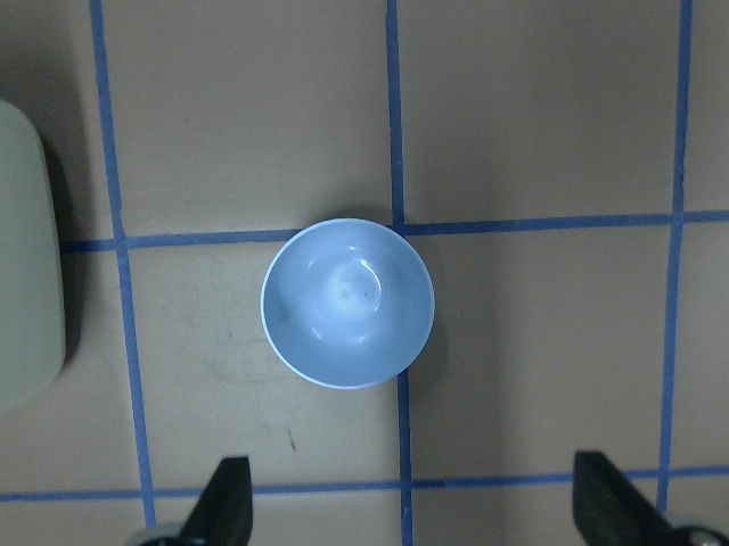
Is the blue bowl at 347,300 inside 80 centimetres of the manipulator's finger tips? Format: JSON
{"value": true}

